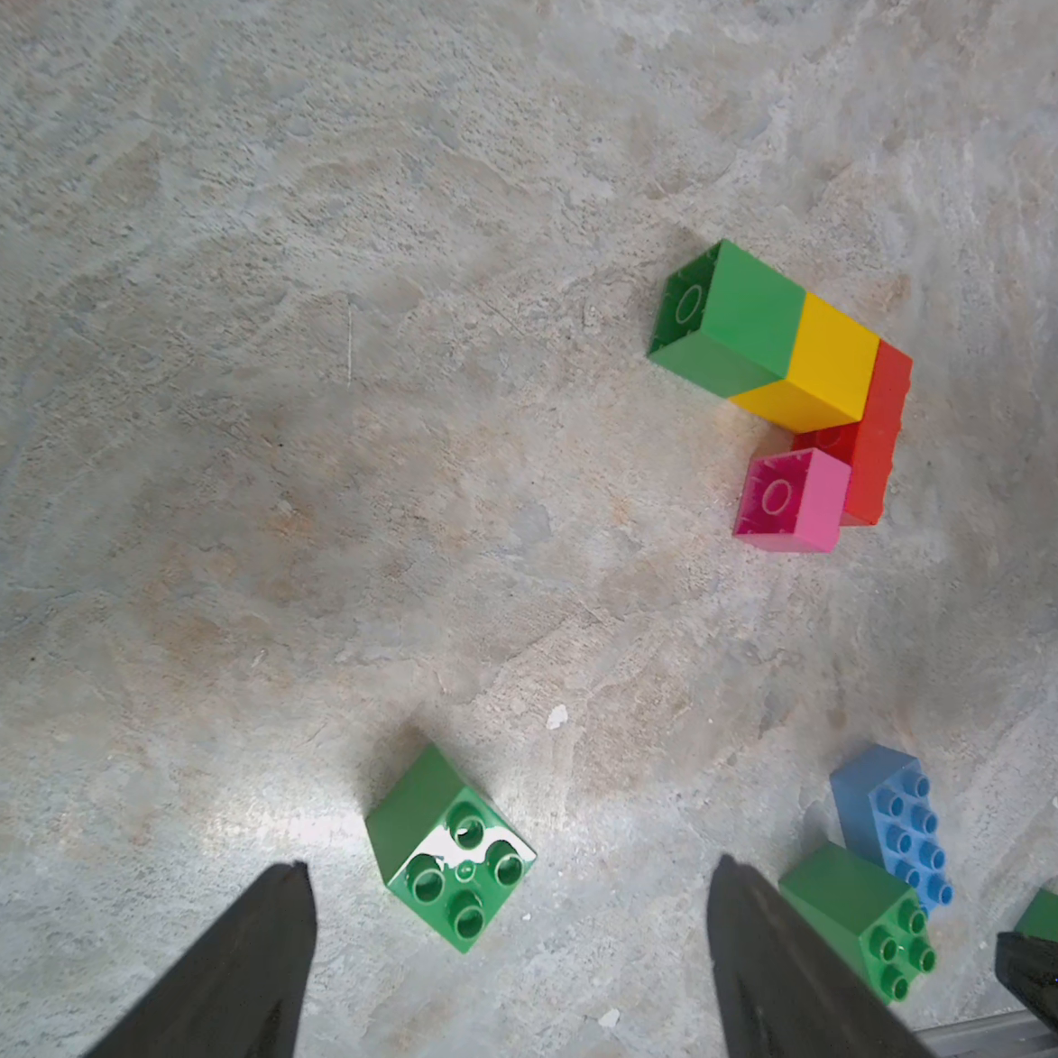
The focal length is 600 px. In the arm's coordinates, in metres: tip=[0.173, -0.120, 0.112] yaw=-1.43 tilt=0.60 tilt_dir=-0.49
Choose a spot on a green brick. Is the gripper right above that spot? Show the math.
Green brick: at (455, 858)
Where the gripper would land: (389, 720)
Error right in the picture ≈ 0.010 m
Error up in the picture ≈ -0.027 m
Picture right, in the arm's axes = (cos(yaw), sin(yaw)) = (cos(-1.43), sin(-1.43)) = (0.140, -0.990)
Picture up, in the arm's axes = (-sin(yaw), cos(yaw)) = (0.990, 0.140)
Move = error right · picture right + error up · picture up = 0.010 · (0.140, -0.990) + (-0.027) · (0.990, 0.140) = (-0.025, -0.014) m
Goal = tip + move = (0.173, -0.120) + (-0.025, -0.014) = (0.148, -0.134) m
Length of the move = √((-0.025)² + (-0.014)²) = 0.029 m
Lined up (within 0.02 m)? 0.029 ≥ 0.02, so no
